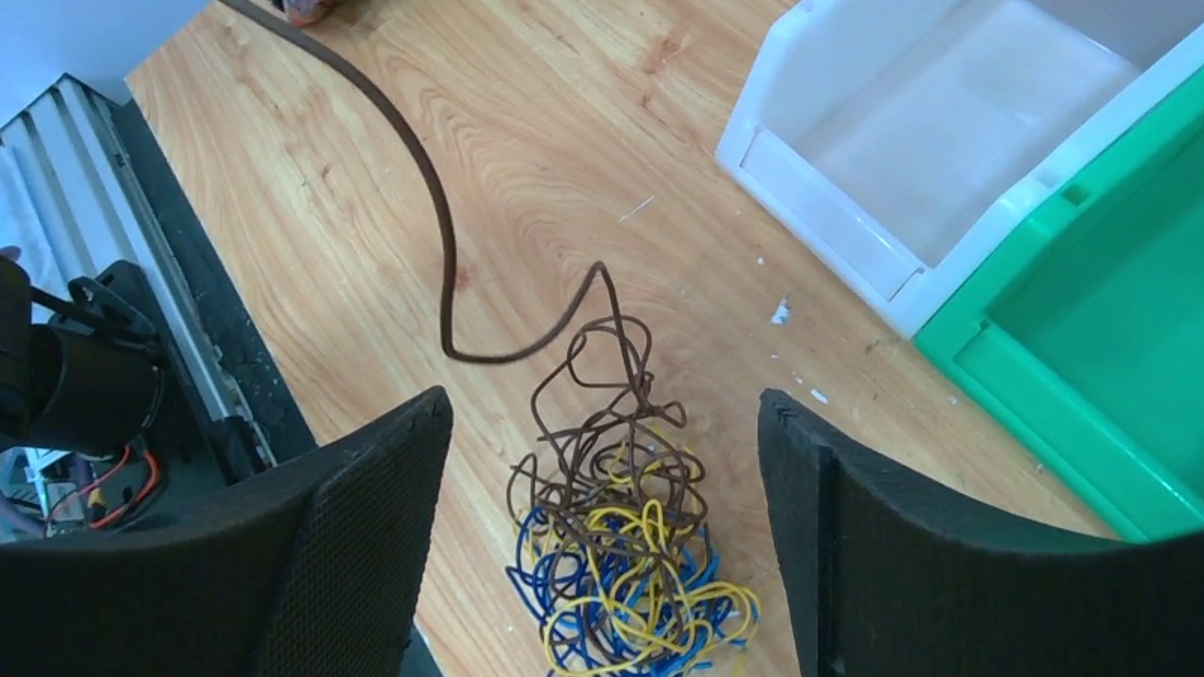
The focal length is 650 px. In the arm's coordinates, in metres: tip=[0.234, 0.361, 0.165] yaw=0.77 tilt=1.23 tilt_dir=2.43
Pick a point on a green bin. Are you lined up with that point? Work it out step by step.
Green bin: at (1099, 336)
Going straight down, the gripper lands at: (703, 479)
Offset right in the picture: about 0.165 m
Offset up in the picture: about 0.051 m
Picture right, in the arm's axes = (cos(yaw), sin(yaw)) = (cos(0.77), sin(0.77)) = (0.718, 0.696)
Picture up, in the arm's axes = (-sin(yaw), cos(yaw)) = (-0.696, 0.718)
Move = offset right * picture right + offset up * picture up = 0.165 * (0.718, 0.696) + 0.051 * (-0.696, 0.718) = (0.083, 0.151) m
Goal = tip + move = (0.234, 0.361) + (0.083, 0.151) = (0.317, 0.512) m
Length of the move = sqrt(0.083^2 + 0.151^2) = 0.172 m
Lined up (within 0.02 m)? 0.172 >= 0.02, so no
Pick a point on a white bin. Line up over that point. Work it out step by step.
White bin: at (953, 77)
Going straight down, the gripper lands at: (703, 479)
Offset right in the picture: about 0.131 m
Offset up in the picture: about 0.185 m
Picture right, in the arm's axes = (cos(yaw), sin(yaw)) = (cos(0.77), sin(0.77)) = (0.718, 0.696)
Picture up, in the arm's axes = (-sin(yaw), cos(yaw)) = (-0.696, 0.718)
Move = offset right * picture right + offset up * picture up = 0.131 * (0.718, 0.696) + 0.185 * (-0.696, 0.718) = (-0.035, 0.224) m
Goal = tip + move = (0.234, 0.361) + (-0.035, 0.224) = (0.199, 0.585) m
Length of the move = sqrt((-0.035)^2 + 0.224^2) = 0.227 m
Lined up before moving (within 0.02 m)? 0.227 >= 0.02, so no
